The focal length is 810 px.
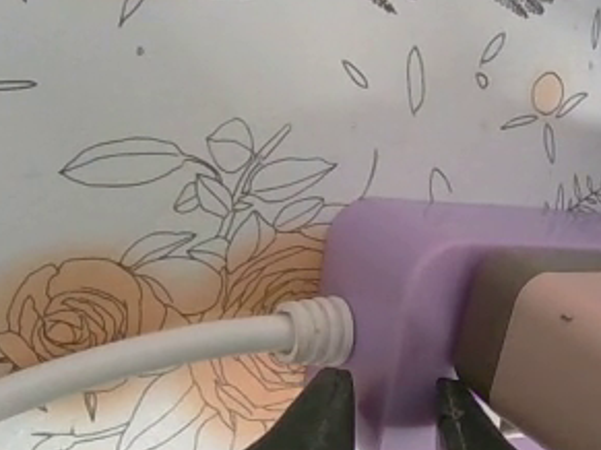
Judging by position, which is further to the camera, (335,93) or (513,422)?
(335,93)

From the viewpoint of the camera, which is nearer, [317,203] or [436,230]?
[436,230]

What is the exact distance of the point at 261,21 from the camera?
14.7cm

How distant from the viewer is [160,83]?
0.468 ft

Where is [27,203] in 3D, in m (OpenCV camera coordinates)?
(-0.045, -0.003, 0.139)

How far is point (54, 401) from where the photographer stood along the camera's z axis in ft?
0.475

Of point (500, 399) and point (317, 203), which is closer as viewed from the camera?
point (500, 399)

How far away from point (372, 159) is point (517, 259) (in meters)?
0.042

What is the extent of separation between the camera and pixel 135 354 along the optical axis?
0.476 feet

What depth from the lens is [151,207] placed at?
0.148m

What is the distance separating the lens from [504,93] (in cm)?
17.4

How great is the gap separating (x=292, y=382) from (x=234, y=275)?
28mm

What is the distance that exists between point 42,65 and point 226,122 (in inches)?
1.26

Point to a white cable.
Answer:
[38,389]

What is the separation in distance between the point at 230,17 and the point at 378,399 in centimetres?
7.2

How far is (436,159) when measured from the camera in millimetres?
171

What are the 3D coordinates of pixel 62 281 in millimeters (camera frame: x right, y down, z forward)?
(-41, 10, 144)

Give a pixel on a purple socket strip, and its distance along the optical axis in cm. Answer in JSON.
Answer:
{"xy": [401, 300], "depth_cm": 13.6}

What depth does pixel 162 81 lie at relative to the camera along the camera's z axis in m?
0.143
